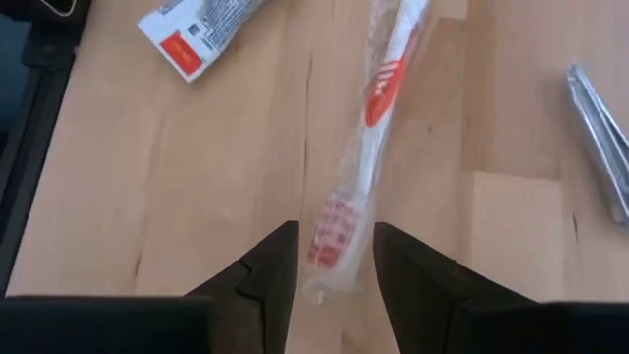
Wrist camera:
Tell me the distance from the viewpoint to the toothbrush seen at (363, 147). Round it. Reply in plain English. Along the camera's viewing axis, the toothbrush seen at (363, 147) is 14 cm out.
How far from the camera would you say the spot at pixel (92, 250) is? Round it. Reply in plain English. Seen from the camera, the spot at pixel (92, 250) lies at a depth of 14 cm.
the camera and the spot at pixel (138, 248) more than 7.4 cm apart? yep
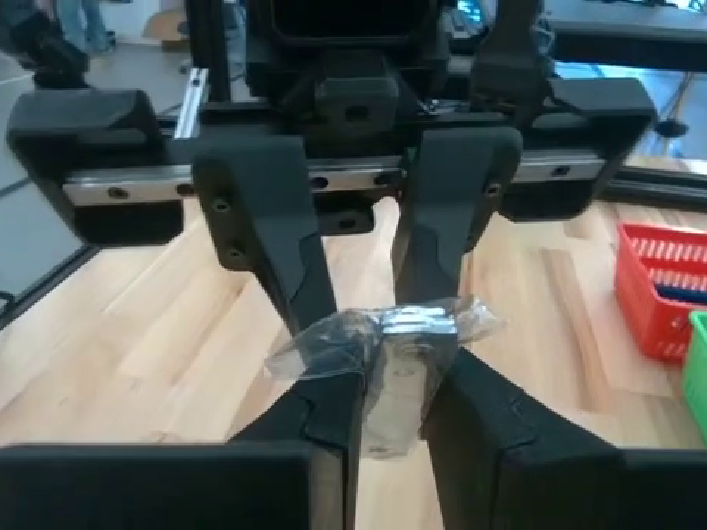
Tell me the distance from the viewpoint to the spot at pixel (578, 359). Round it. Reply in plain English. Along the camera's viewing axis, the spot at pixel (578, 359) is 34 cm out.
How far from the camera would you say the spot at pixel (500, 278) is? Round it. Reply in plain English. Seen from the camera, the spot at pixel (500, 278) lies at a depth of 42 cm.
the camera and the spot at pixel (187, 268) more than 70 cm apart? nope
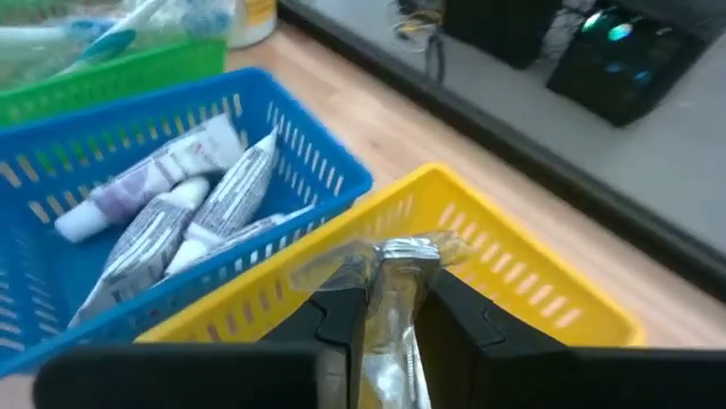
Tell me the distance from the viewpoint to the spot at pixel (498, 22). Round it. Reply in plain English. Along the camera's viewing axis, the spot at pixel (498, 22) is 202 cm out.
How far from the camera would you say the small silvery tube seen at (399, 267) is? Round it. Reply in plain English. Seen from the camera, the small silvery tube seen at (399, 267) lies at a depth of 8 cm.
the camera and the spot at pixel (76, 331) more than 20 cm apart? nope
